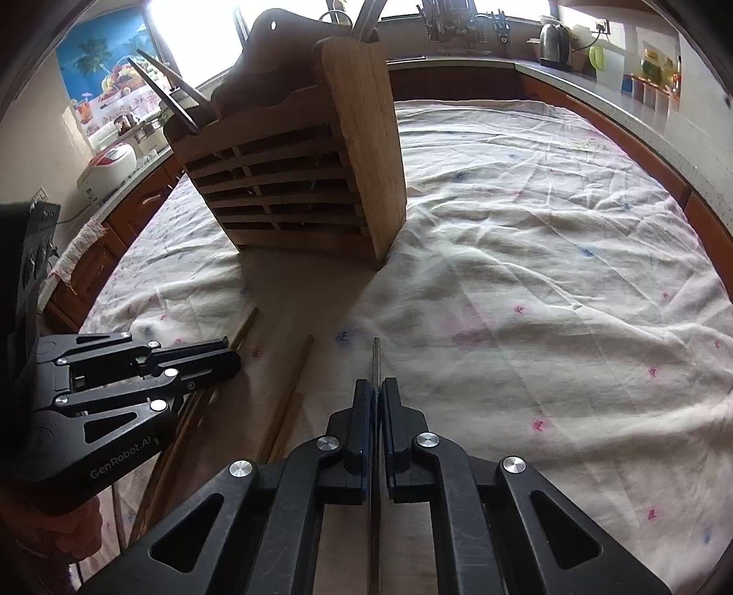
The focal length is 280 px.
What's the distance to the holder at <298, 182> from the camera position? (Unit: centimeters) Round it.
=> 15 centimeters
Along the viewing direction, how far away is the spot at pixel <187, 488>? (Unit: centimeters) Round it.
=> 11 centimeters
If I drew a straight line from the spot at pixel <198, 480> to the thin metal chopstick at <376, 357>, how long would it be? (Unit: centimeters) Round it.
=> 13 centimeters
